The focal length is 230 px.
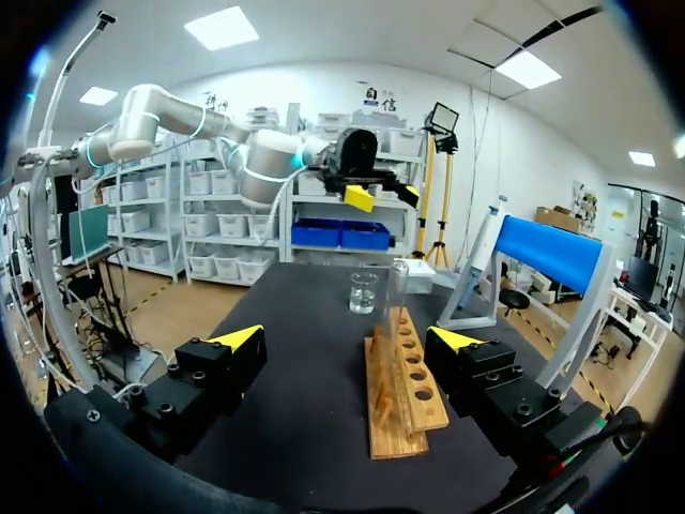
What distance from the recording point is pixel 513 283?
2010 millimetres

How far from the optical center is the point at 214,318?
1578mm

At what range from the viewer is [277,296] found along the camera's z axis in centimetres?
57.7

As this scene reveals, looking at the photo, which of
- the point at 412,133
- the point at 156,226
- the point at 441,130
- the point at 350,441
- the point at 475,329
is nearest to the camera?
the point at 350,441

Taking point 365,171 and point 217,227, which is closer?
point 365,171

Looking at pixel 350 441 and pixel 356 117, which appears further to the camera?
pixel 356 117

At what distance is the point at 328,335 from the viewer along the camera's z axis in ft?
1.410

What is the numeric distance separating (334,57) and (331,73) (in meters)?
0.218

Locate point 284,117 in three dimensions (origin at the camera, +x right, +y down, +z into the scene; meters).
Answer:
(-0.698, -1.478, 2.120)

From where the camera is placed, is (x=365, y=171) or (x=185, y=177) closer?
(x=365, y=171)

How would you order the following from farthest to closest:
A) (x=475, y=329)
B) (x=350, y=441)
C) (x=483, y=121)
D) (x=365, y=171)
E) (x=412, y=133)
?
(x=483, y=121), (x=412, y=133), (x=475, y=329), (x=365, y=171), (x=350, y=441)

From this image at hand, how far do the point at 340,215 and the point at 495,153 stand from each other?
7.064ft

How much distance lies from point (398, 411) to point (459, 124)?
287.0cm

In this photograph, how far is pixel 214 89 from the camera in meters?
1.966

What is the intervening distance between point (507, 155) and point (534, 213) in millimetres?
963

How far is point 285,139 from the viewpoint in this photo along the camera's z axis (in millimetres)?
432

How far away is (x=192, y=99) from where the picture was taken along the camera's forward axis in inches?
77.51

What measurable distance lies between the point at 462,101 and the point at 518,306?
2.392 m

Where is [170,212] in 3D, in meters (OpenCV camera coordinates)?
(-2.251, -0.490, 2.206)

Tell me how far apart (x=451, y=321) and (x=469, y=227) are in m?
2.435

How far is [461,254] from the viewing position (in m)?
2.566

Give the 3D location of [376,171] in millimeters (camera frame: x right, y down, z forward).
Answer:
(51, -139, 380)

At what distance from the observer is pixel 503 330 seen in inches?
16.89
